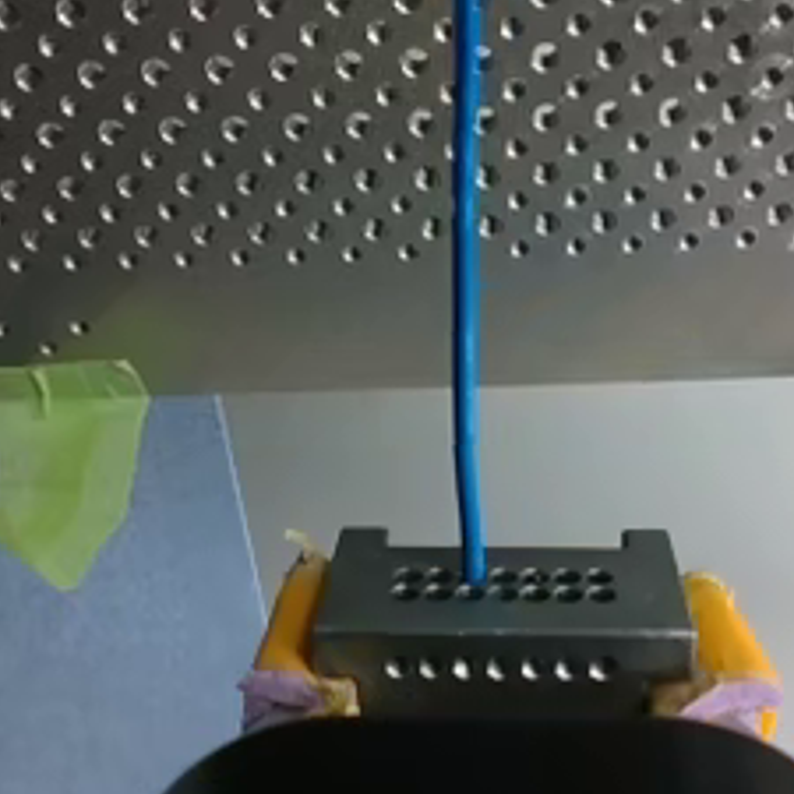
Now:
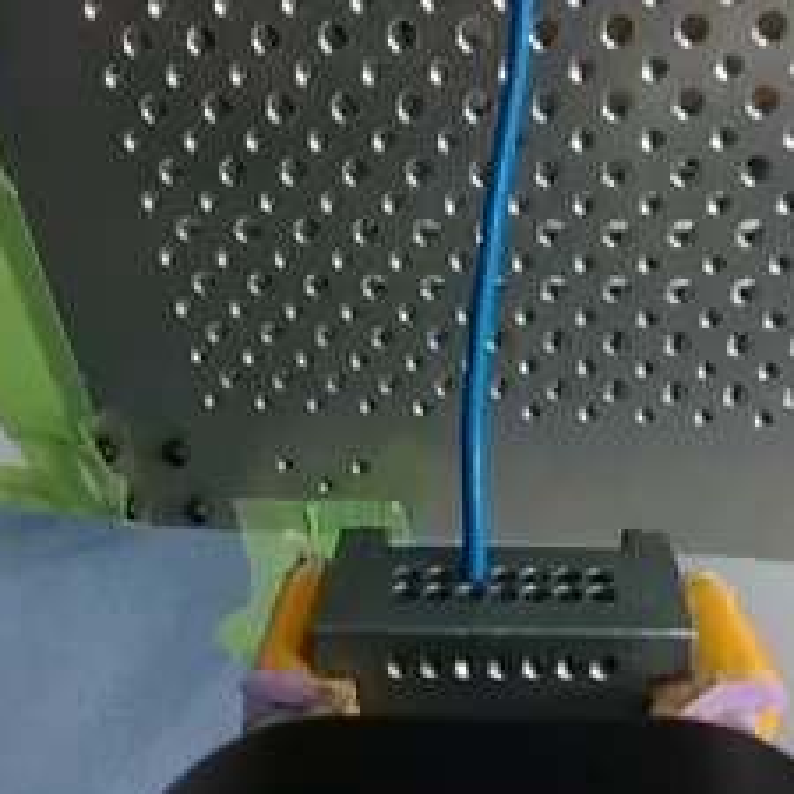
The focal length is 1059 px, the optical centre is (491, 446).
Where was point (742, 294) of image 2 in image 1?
[422, 126]
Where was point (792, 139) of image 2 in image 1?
out of view
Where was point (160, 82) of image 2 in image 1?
out of view
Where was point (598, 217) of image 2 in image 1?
[264, 52]
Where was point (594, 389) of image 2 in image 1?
[297, 231]
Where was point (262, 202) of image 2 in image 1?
out of view
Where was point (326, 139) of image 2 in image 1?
out of view
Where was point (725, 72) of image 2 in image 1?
out of view
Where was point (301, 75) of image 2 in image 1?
out of view
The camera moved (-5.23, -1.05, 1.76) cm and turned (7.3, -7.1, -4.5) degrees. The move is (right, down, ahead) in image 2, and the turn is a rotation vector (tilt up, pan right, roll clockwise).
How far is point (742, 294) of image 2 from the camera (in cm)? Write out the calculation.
Match in image 1: (422, 126)
Lens distortion: small
Without the rotation = (422, 126) rotated by (-7.3, 7.1, 4.5) degrees = (573, 269)
Shift in x = 573 - 742 = -169 px
Pixels from centre = 573 - 491 = 82 px
Depth = (focal length * move right - pixels from centre * move ahead) / shift = (1059 * (-5.23) - 82 * 1.76) / (-169) = (-5538.57 - 144.32) / (-169) = -5682.89 / (-169) = 33.6 cm
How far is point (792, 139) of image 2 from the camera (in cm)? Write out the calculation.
Match in image 1: out of view, so can't triangulate
Depth by eye ~ 30.4 cm
